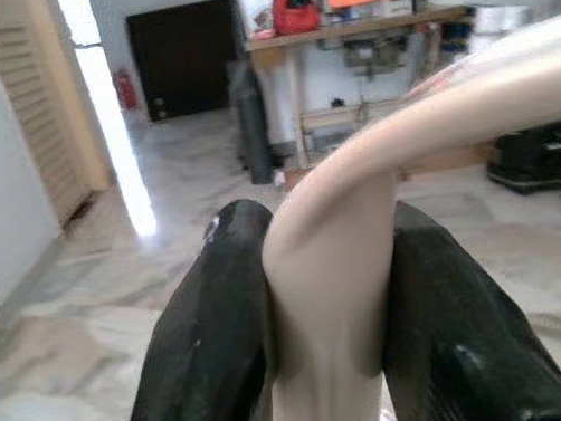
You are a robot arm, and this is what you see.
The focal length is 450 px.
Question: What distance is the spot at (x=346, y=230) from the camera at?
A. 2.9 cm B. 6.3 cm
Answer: B.

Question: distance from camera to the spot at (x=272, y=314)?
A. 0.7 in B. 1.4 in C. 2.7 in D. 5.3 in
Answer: C.

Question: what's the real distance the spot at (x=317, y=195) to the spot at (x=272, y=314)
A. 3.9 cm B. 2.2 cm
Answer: B.

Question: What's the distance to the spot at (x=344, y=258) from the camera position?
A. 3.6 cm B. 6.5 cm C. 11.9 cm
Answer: B.

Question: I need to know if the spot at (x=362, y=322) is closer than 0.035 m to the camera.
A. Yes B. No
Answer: B.

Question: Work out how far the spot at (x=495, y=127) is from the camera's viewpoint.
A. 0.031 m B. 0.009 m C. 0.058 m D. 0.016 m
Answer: C.

